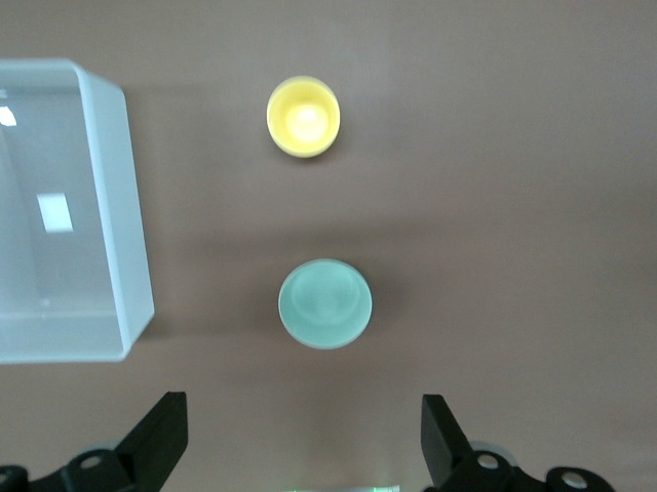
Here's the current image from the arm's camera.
* **point 592,244 distance from lens (centimeters):** 54
* **point 228,324 distance from lens (centimeters):** 57
* **point 392,321 distance from lens (centimeters):** 57
* **point 49,385 distance from lens (centimeters):** 58
* **point 235,253 distance from lens (centimeters):** 54
* **point 520,310 distance from lens (centimeters):** 57
* **lens-to-point 529,396 distance (centimeters):** 60
